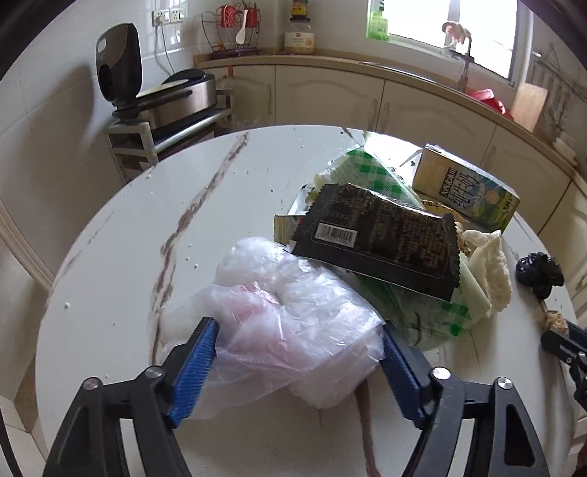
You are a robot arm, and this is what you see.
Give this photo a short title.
Gripper Reaching for Kitchen Rubbish
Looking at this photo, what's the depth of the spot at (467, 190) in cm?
20.1
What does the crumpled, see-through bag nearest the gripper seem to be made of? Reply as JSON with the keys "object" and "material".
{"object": "crumpled bag", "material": "plastic"}
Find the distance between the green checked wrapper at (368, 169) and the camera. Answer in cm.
15.5
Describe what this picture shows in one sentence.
A black and blue robot gripper reaches toward a pile of used packaging on a pale, brown-veined table in a kitchen with light-coloured cabinets.
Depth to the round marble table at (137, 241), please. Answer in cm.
17.7
